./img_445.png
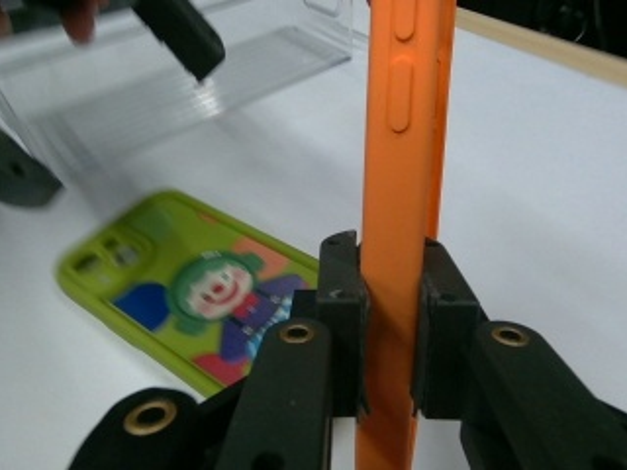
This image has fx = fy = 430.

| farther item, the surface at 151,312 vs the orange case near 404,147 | surface at 151,312 |
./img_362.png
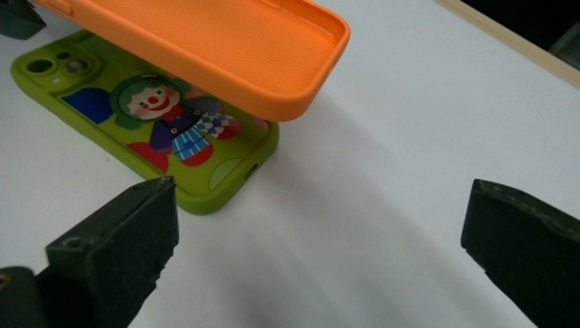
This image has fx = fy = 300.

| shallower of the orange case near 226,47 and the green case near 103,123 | orange case |
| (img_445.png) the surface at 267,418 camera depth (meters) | 0.051 |
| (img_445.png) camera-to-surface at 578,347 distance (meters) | 0.173 |
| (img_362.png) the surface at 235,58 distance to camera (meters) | 0.118 |
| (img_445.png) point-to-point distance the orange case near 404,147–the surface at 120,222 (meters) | 0.194 |
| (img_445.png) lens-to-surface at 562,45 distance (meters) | 0.411 |
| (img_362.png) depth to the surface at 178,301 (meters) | 0.131 |
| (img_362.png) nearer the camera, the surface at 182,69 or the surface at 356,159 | surface at 182,69 |
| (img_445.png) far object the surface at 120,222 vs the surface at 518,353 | surface at 120,222 |
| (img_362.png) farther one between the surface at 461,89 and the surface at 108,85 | surface at 461,89 |
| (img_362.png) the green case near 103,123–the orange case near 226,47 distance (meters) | 0.090 |
